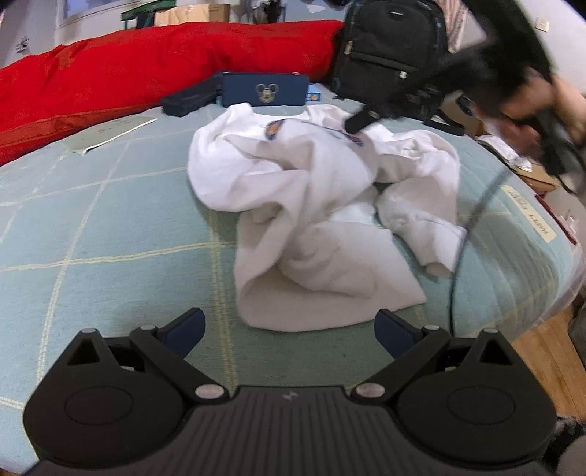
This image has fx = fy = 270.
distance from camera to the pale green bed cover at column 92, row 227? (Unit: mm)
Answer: 240 millimetres or so.
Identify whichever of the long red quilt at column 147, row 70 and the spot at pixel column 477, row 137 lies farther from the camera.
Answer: My answer is the spot at pixel column 477, row 137.
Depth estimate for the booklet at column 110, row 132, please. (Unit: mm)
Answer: Estimated at 440 millimetres.
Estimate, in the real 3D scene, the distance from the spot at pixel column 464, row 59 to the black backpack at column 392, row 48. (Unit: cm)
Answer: Straight line: 63.9 centimetres.
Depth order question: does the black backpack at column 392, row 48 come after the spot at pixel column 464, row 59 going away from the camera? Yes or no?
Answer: Yes.
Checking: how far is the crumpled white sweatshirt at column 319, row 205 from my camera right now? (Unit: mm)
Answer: The depth is 176 millimetres.
